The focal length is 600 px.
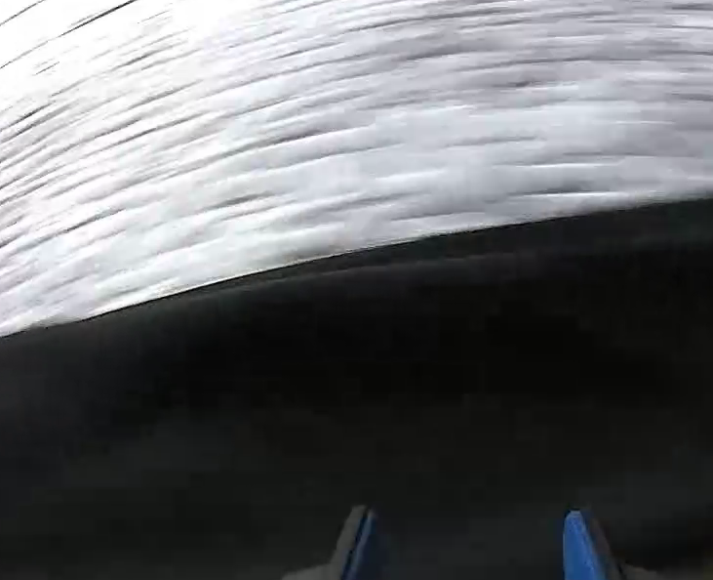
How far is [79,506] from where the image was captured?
0.215m

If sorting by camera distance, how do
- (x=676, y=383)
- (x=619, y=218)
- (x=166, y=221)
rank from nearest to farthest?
(x=676, y=383)
(x=619, y=218)
(x=166, y=221)

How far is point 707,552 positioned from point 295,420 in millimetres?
156

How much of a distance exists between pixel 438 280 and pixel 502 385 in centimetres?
4.6

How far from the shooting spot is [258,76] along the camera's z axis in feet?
1.079

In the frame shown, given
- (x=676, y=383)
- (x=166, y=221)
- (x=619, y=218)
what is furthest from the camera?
(x=166, y=221)

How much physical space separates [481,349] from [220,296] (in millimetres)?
105

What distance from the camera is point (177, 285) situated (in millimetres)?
270

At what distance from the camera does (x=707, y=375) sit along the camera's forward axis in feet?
0.617

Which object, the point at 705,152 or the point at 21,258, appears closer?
the point at 705,152

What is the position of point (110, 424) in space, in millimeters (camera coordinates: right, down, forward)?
(-103, 50, 227)

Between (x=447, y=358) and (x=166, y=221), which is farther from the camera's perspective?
(x=166, y=221)

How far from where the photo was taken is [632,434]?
186 mm

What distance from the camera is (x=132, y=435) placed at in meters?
0.224

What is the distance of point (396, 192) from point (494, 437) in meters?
0.118

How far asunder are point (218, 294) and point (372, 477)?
9.7 centimetres

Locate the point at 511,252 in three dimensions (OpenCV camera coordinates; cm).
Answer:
(5.9, -1.5, 22.7)

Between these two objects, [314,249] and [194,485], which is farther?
[314,249]

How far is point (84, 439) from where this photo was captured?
0.227 metres

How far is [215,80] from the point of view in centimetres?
33.9

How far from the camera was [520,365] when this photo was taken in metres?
0.204

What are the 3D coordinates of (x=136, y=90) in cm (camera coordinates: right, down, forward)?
(-14.7, -13.2, 36.0)

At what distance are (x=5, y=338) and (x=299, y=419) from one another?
0.171 meters
